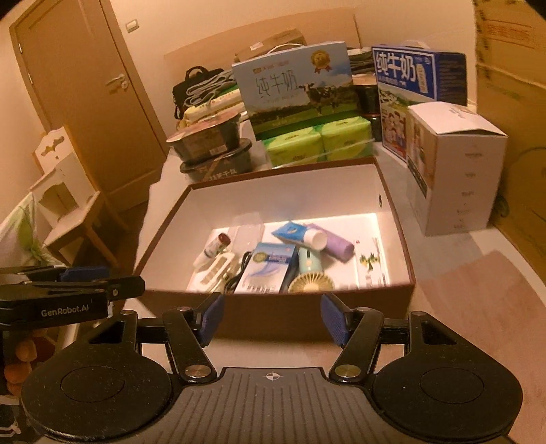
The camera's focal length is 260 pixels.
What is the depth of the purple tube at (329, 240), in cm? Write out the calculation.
Actual size ≈ 3.2 cm
Endpoints: (323, 251), (333, 233)
Size in the image = sqrt((333 - 323)^2 + (251 - 233)^2) = 21 px
Distance = focal length * actual size / size in the image = 260 * 3.2 / 21 = 39.6 cm
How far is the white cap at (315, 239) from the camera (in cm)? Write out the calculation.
Actual size ≈ 3.4 cm
Endpoints: (303, 236), (326, 242)
Size in the image = sqrt((326 - 303)^2 + (242 - 236)^2) = 24 px
Distance = focal length * actual size / size in the image = 260 * 3.4 / 24 = 36.8 cm
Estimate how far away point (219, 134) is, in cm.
59.3
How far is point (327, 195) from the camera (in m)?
0.44
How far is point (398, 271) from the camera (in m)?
0.27
